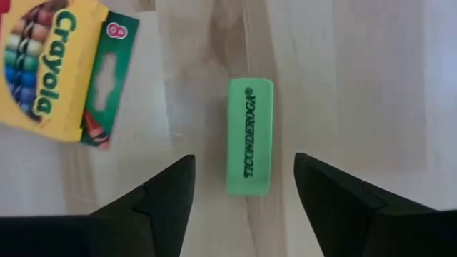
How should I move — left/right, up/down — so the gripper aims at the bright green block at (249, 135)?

0.0 centimetres right; 1.3 centimetres up

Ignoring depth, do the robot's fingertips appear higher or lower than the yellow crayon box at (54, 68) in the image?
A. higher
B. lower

B

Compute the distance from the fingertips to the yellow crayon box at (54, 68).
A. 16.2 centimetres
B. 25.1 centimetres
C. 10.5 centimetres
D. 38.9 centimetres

C

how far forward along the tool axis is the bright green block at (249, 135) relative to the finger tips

0.7 centimetres

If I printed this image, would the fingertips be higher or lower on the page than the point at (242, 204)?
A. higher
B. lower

A

